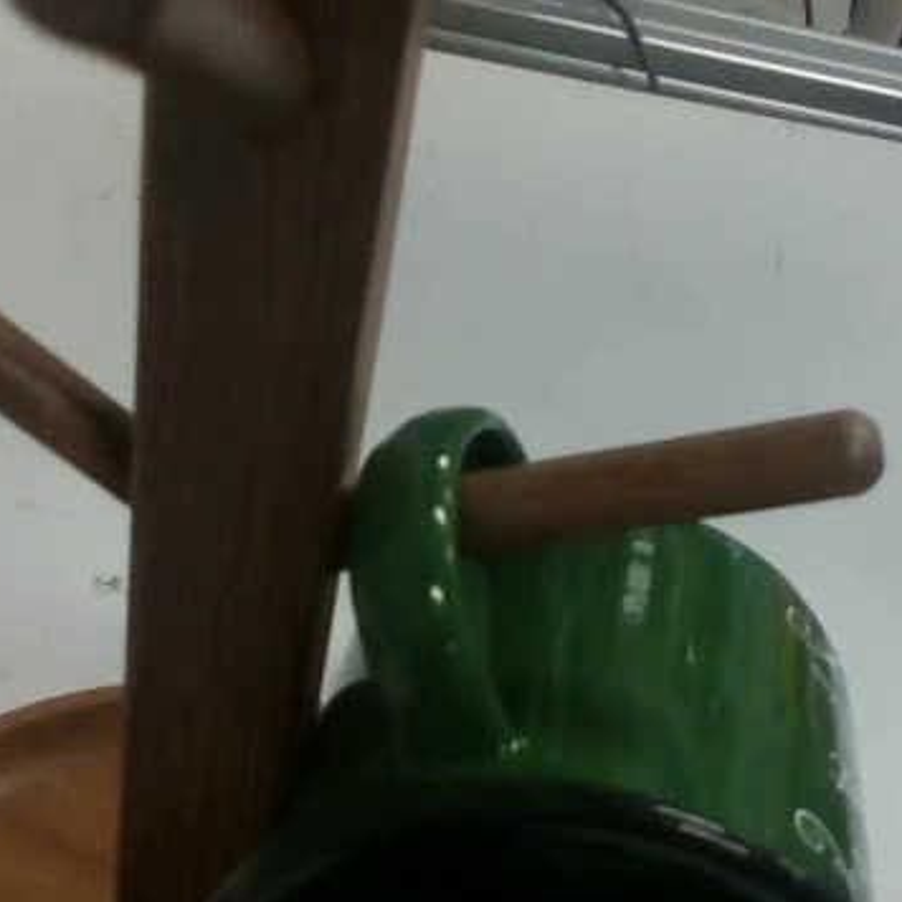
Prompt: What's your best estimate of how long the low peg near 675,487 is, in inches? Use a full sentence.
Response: Lengthwise, the low peg near 675,487 comes in at around 1.9 inches.

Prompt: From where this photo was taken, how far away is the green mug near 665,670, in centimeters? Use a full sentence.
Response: The z-distance from the camera to the green mug near 665,670 is 19.0 centimeters.

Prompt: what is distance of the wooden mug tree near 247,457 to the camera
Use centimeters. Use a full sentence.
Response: The camera sees the wooden mug tree near 247,457 at a depth of 16.8 centimeters.

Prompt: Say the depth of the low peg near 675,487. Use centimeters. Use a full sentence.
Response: The low peg near 675,487 is at a depth of 17.2 centimeters.

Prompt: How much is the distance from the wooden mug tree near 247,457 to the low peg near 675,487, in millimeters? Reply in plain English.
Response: Straight-line distance, the wooden mug tree near 247,457 to the low peg near 675,487: 48 millimeters.

